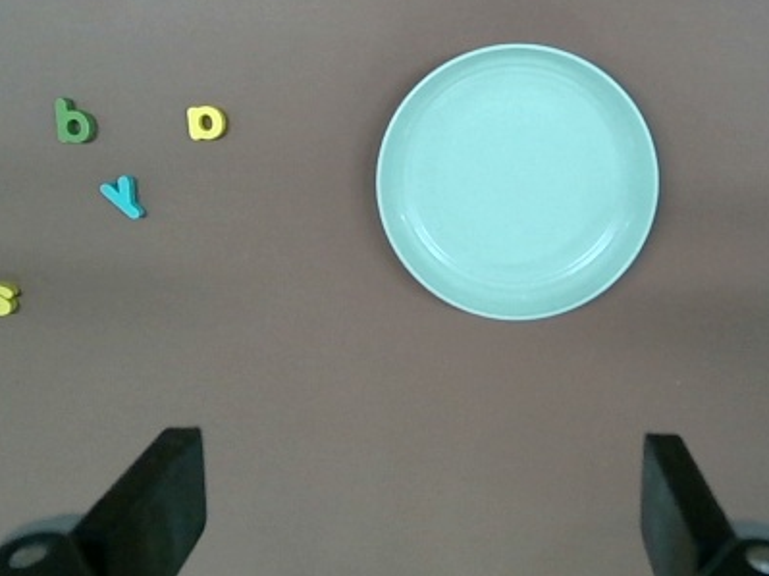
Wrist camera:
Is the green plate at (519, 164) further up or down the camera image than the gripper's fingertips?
up
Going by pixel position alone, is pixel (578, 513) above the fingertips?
no
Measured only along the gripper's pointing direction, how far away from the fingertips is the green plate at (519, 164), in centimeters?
38.4
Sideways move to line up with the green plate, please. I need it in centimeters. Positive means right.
4.4
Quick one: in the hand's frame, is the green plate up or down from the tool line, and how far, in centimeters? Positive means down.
-2.5
